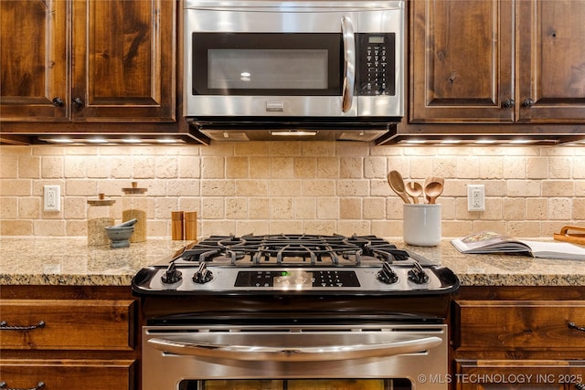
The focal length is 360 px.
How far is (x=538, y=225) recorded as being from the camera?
1654 millimetres

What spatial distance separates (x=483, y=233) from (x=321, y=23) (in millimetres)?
1045

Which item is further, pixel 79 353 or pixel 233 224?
pixel 233 224

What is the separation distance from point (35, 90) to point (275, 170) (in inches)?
38.5

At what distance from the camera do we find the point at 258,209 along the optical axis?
1678mm

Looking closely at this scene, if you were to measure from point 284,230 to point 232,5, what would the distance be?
3.11 ft

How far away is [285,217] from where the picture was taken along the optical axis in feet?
5.50

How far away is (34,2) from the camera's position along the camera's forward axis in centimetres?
132

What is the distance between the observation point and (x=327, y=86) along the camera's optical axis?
4.18ft

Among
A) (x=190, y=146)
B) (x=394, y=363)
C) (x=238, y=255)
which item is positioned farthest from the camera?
(x=190, y=146)

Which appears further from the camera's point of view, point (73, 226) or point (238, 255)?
point (73, 226)

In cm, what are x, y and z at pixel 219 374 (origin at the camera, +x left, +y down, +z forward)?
(19, 48, 94)

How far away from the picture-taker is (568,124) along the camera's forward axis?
1.34m

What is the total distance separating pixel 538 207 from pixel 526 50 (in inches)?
29.0

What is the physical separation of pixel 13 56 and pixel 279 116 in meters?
1.01

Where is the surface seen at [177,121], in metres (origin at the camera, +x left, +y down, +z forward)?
(0.43, -0.27, 1.34)

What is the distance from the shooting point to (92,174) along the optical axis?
166cm

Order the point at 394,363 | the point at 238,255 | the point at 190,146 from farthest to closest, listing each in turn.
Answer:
1. the point at 190,146
2. the point at 238,255
3. the point at 394,363

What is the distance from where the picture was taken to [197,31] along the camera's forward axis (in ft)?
4.16

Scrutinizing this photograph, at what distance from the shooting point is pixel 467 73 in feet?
4.32

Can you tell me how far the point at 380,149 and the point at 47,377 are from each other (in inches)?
57.8

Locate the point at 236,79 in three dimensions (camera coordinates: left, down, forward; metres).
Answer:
(0.20, -0.41, 1.28)

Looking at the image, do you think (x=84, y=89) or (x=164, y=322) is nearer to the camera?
(x=164, y=322)
